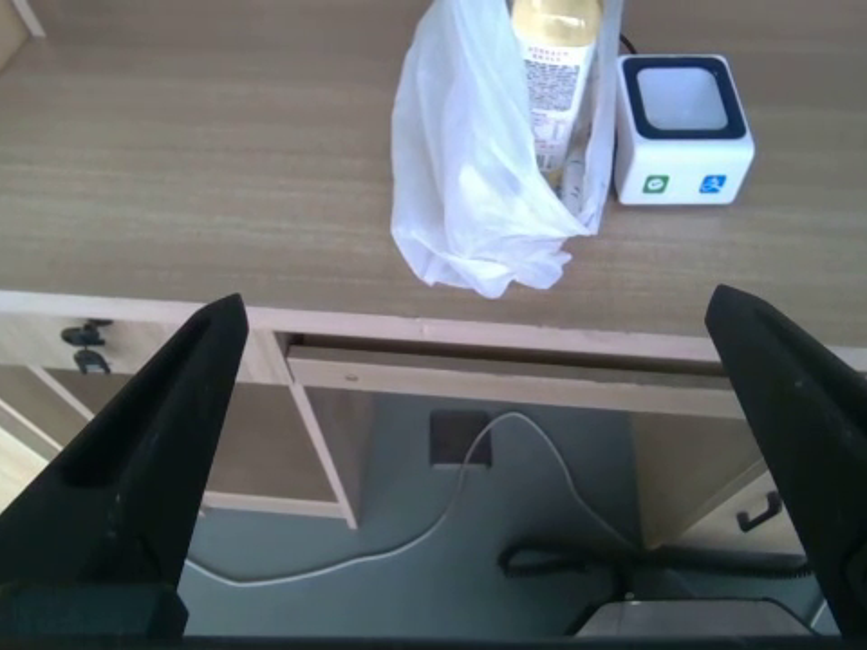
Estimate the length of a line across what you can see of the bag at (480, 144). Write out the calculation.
Physical size ≈ 16.0 cm
Edges: (393, 140), (611, 152)
Size in the image = √((611 - 393)² + (152 - 140)²) = 218 px
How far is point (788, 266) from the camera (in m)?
0.442
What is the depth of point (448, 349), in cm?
50.8
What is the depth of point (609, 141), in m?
0.435
